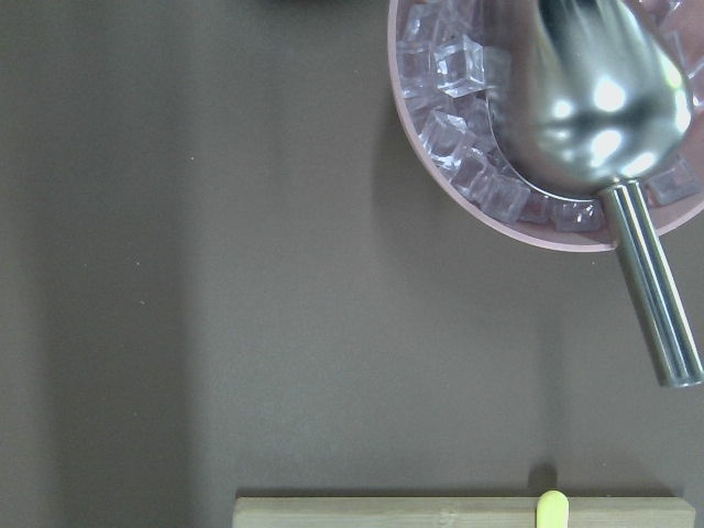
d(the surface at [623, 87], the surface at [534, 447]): 24.8 centimeters
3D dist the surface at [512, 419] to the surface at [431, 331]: 8.8 centimeters
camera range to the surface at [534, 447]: 36.3 centimeters
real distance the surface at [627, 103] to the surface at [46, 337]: 35.5 centimeters
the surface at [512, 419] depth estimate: 35.9 centimeters
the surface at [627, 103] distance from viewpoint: 23.4 centimeters
